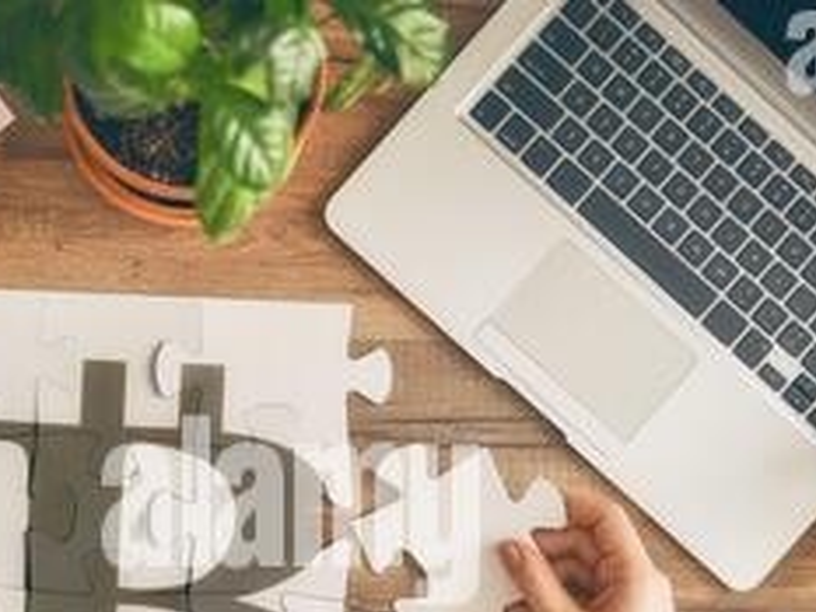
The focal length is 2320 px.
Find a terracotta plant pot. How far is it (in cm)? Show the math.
Location: (141, 183)
Edge pixels: (85, 176), (306, 141)
Apparent size = sqrt((306 - 85)^2 + (176 - 141)^2) = 224 px
Physical size ≈ 12.3 cm
Depth = focal length * physical size / apparent size = 2320 * 12.3 / 224 = 127.4 cm
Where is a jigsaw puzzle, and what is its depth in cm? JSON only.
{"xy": [113, 512], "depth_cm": 132.9}
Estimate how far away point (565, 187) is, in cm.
134.7
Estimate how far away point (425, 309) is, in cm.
134.6
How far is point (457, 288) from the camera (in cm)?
134.6
